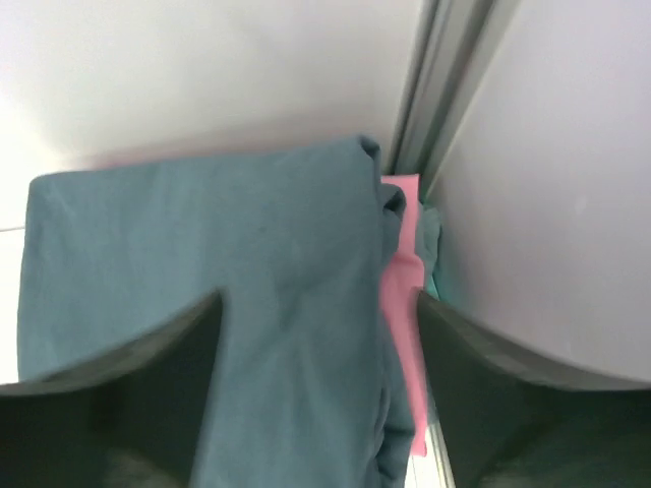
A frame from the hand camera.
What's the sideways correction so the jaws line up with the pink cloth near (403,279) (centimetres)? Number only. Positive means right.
+4.3
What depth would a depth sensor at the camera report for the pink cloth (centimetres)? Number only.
20.5
